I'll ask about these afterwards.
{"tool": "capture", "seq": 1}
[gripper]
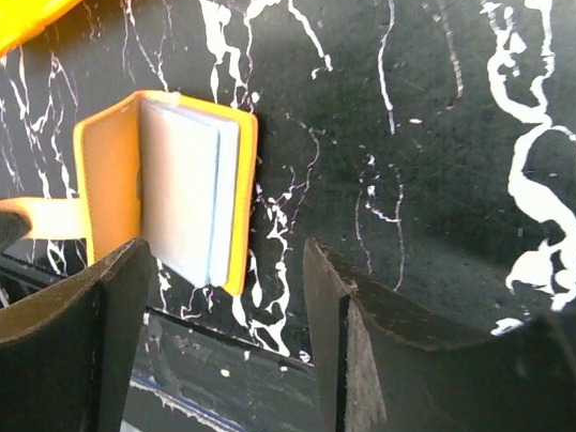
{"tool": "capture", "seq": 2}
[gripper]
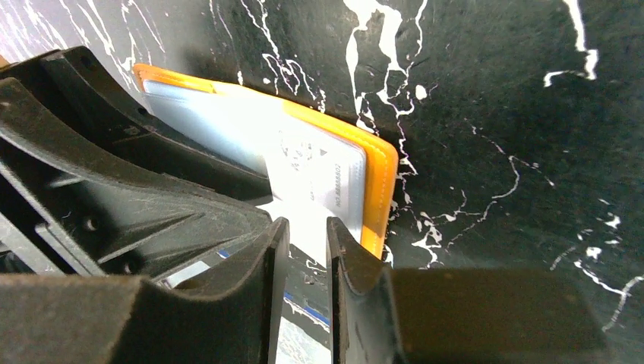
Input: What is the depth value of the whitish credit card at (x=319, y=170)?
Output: about 15 centimeters
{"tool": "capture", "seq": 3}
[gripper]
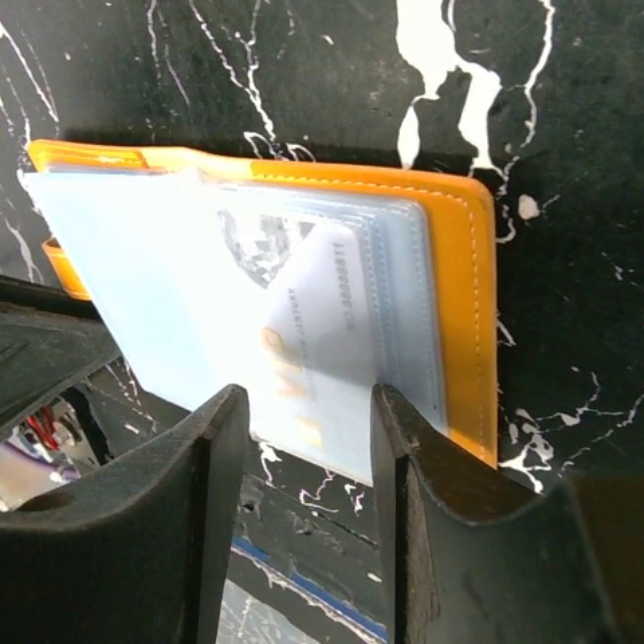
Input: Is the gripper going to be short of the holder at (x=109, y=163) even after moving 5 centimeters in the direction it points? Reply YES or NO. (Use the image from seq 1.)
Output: YES
